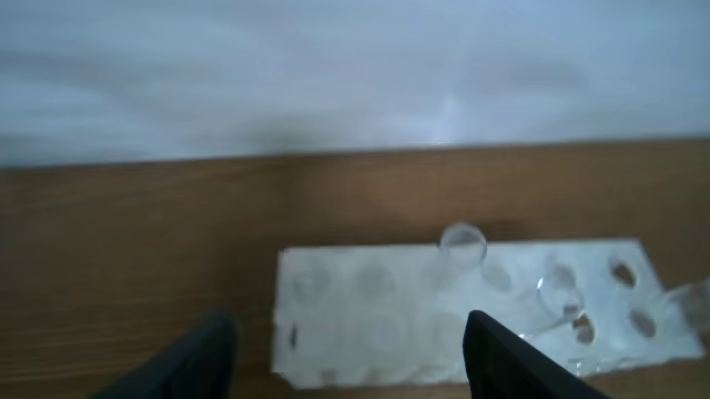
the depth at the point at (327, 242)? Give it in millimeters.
The depth is 274 mm.
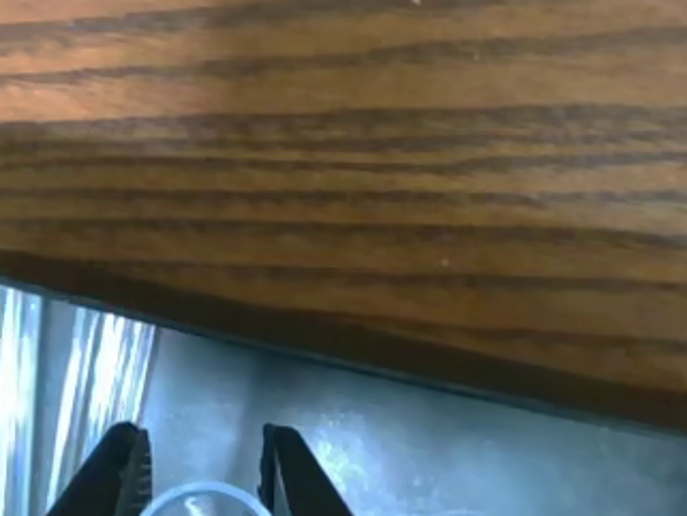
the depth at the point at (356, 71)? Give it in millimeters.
The depth is 143 mm.
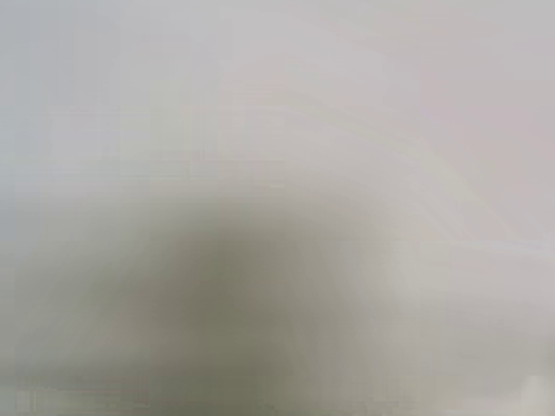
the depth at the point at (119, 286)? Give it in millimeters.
The depth is 343 mm.
